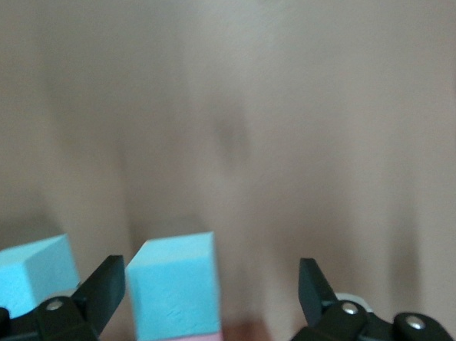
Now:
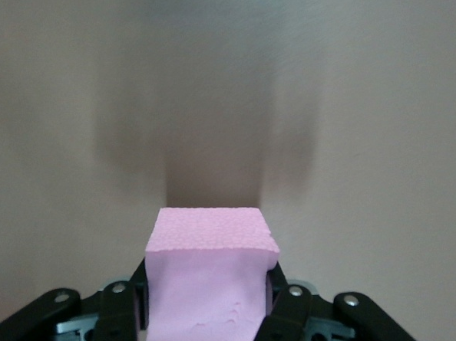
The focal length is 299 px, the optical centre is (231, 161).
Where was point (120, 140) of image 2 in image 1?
[310, 153]
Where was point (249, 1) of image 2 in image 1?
[386, 42]
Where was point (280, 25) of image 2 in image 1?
[408, 55]
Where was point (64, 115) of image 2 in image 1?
[267, 142]
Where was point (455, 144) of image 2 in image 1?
out of view
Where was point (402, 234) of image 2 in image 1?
out of view
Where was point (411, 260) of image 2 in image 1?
out of view
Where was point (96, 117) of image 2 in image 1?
[291, 140]
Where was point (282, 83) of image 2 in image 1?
[415, 93]
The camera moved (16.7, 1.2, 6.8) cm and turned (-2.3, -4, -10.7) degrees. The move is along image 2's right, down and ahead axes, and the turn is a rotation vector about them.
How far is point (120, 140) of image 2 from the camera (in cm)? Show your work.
In image 1: (310, 153)
Lens distortion: small
With the camera's turn undone = (310, 153) rotated by (2.3, 4, 10.7) degrees = (334, 158)
Shift in x = 334 - 120 = 214 px
Pixels from centre = 334 - 231 = 103 px
Depth = (focal length * move right - pixels from centre * move ahead) / shift = (299 * 16.7 - 103 * 6.8) / 214 = (4993.3 - 700.4) / 214 = 4292.9 / 214 = 20.1 cm
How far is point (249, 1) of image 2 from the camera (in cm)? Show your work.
In image 1: (386, 42)
Lens distortion: small
With the camera's turn undone = (386, 42) rotated by (2.3, 4, 10.7) degrees = (438, 57)
Shift in x = 438 - 249 = 189 px
Pixels from centre = 438 - 231 = 207 px
Depth = (focal length * move right - pixels from centre * move ahead) / shift = (299 * 16.7 - 207 * 6.8) / 189 = (4993.3 - 1407.6) / 189 = 3585.7 / 189 = 19.0 cm
